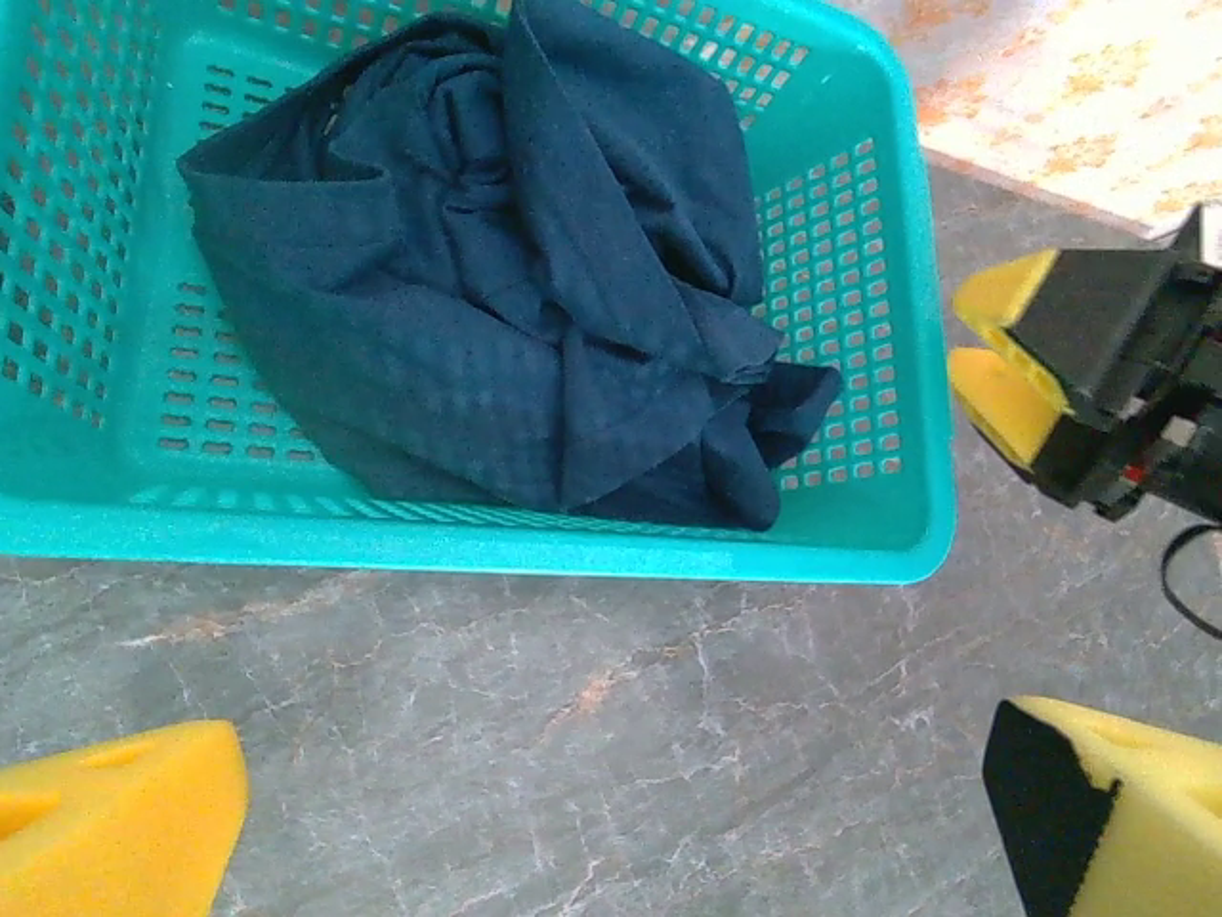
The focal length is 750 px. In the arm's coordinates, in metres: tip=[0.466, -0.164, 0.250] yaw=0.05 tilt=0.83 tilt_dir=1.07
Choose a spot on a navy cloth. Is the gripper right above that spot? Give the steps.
Navy cloth: at (482, 243)
Spot straight below the gripper: (326, 674)
Offset right in the picture: about 0.039 m
Offset up in the picture: about 0.165 m
Picture right, in the arm's axes = (cos(yaw), sin(yaw)) = (cos(0.05), sin(0.05)) = (0.999, 0.050)
Picture up, in the arm's axes = (-sin(yaw), cos(yaw)) = (-0.050, 0.999)
Move = offset right * picture right + offset up * picture up = 0.039 * (0.999, 0.050) + 0.165 * (-0.050, 0.999) = (0.031, 0.167) m
Target = tip + move = (0.466, -0.164) + (0.031, 0.167) = (0.497, 0.003) m
Distance to move = sqrt(0.031^2 + 0.167^2) = 0.170 m
Lined up (within 0.02 m)? 0.170 >= 0.02, so no
